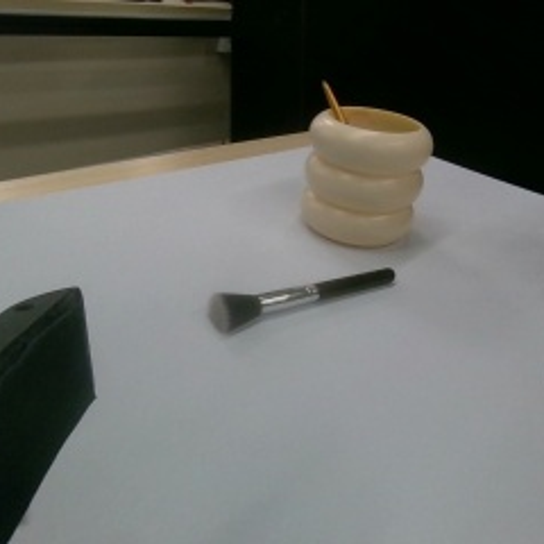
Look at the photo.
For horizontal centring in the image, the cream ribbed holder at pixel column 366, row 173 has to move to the left.
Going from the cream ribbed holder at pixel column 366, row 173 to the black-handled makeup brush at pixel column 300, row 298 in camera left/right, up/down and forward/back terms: 0.054 meters left, 0.095 meters down and 0.054 meters back.
